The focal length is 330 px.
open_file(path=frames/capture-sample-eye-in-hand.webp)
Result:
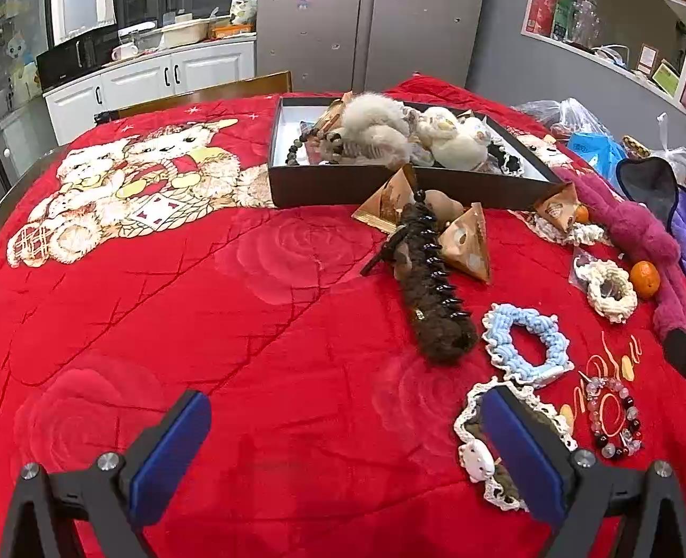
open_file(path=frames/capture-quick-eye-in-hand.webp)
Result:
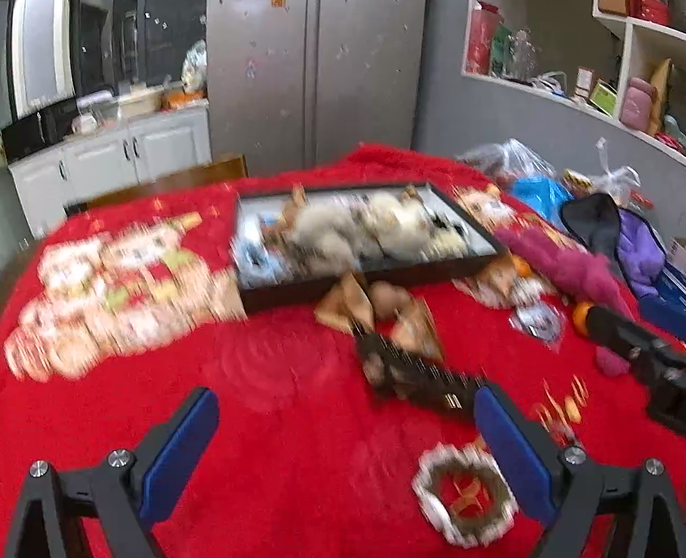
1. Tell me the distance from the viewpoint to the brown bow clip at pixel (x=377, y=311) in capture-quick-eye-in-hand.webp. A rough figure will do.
That's 302 millimeters.
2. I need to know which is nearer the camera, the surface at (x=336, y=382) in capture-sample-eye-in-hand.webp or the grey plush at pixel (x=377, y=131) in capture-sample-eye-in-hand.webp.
The surface at (x=336, y=382) in capture-sample-eye-in-hand.webp sits closer.
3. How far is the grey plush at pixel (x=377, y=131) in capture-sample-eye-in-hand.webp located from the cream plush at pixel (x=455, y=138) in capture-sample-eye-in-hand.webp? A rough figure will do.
Straight line: 83 millimeters.
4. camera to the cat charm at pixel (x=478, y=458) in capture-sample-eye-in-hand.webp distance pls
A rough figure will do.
129 millimeters or so.
